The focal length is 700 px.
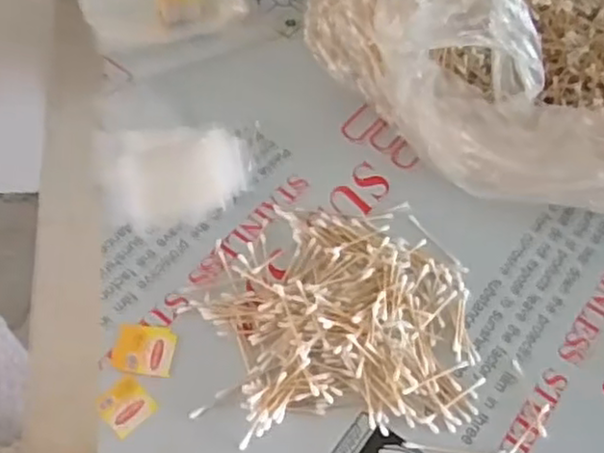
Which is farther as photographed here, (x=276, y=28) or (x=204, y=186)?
(x=276, y=28)

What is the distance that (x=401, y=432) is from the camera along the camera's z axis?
58.5cm

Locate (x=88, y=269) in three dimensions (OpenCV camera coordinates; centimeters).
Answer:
(-19.9, 4.0, 64.8)

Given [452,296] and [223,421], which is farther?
[452,296]

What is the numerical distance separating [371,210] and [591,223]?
23.3cm

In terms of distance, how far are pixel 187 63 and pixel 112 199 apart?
20.7 cm

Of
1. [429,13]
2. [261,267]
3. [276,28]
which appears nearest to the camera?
[429,13]

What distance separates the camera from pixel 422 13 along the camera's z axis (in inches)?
22.68

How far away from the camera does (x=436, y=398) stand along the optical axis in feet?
1.973

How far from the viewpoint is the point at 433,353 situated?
2.037 feet

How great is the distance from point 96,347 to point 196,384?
0.095m

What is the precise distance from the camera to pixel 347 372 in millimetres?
601

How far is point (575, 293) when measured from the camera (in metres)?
0.677

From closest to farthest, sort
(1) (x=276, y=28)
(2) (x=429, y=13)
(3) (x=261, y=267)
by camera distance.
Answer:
(2) (x=429, y=13)
(3) (x=261, y=267)
(1) (x=276, y=28)

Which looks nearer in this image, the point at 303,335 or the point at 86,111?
the point at 303,335

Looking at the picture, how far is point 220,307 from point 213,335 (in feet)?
0.093

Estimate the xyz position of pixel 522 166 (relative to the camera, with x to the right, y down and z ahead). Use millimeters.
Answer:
(196, -53, 617)

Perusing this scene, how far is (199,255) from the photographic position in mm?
665

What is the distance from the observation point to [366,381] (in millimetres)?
599

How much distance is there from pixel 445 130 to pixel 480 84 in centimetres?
13.2

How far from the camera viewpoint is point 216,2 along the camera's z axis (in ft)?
2.722

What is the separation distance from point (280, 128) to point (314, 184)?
84mm

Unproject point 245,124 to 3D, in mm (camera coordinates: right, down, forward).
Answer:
(-62, -111, 757)
